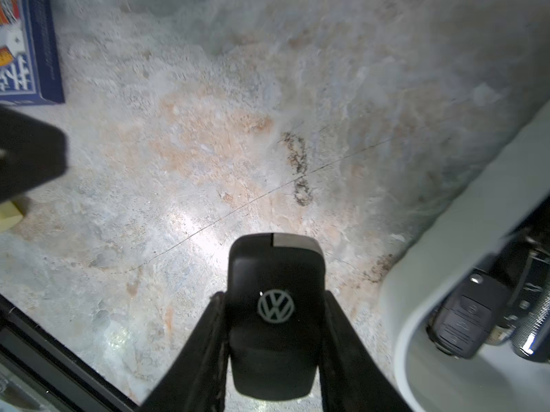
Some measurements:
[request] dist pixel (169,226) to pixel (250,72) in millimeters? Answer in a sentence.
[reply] Measured in 3D, the distance from pixel (169,226) to pixel (250,72) is 129mm.
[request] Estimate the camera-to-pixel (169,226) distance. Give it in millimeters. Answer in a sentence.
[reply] Seen from the camera, pixel (169,226) lies at a depth of 187mm.
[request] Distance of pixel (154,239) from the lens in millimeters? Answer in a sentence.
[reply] From where the picture was taken, pixel (154,239) is about 188mm away.
